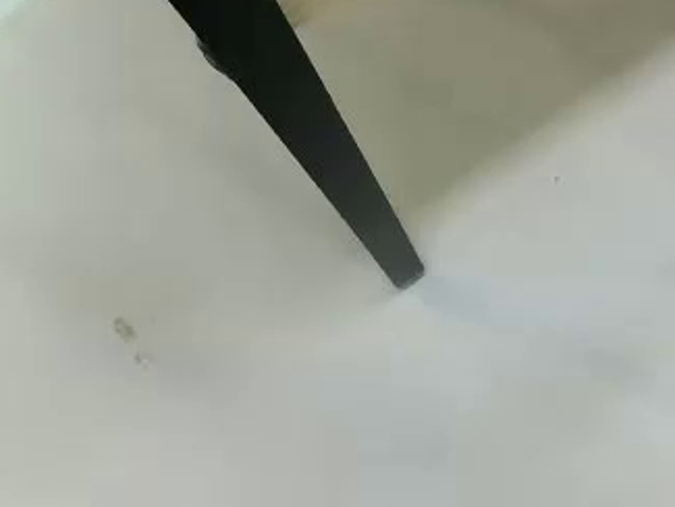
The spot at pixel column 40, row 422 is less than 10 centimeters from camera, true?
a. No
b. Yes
a.

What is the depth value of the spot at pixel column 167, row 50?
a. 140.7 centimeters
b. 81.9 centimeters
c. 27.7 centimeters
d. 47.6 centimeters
c.

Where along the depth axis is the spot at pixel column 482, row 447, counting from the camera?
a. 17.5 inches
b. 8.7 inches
b.

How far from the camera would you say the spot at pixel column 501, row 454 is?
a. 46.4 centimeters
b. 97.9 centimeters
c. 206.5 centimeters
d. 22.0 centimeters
d.

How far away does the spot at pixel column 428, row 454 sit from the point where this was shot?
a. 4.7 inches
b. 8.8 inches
b.

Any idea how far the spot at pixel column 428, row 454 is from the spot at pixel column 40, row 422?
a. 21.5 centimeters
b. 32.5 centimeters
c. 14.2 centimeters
c.

